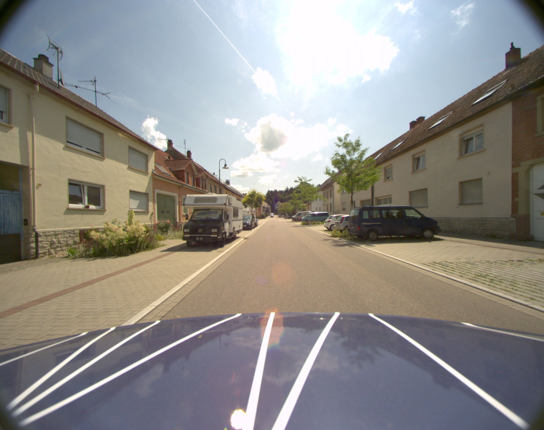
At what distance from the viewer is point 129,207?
12.4 metres

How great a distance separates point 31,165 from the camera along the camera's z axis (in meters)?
7.33

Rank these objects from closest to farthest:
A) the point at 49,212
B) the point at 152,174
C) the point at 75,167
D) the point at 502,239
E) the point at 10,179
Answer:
the point at 10,179, the point at 49,212, the point at 75,167, the point at 502,239, the point at 152,174

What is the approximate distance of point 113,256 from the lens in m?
7.78

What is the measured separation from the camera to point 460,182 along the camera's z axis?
12343mm

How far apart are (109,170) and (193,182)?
1104 centimetres

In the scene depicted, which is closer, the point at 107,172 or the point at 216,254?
the point at 216,254

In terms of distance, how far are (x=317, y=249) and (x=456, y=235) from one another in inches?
394

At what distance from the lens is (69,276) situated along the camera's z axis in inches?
219

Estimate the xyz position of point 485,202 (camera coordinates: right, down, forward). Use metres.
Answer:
(12.09, -0.83, 10.86)

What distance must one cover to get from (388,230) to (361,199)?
16.8 m

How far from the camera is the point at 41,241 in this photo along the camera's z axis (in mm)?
7662

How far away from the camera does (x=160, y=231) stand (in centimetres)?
1362

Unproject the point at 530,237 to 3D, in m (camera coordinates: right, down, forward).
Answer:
(12.18, 0.95, 9.06)

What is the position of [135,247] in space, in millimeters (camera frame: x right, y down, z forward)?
(-5886, 1309, 8194)

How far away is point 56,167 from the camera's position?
323 inches

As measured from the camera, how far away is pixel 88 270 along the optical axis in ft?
20.2

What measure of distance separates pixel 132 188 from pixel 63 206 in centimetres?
434

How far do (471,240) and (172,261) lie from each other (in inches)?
578

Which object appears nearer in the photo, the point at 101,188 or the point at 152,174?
the point at 101,188

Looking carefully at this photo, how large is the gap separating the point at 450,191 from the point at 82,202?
2184cm

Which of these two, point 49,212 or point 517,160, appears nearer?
point 49,212

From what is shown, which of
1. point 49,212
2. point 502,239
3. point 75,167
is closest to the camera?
point 49,212
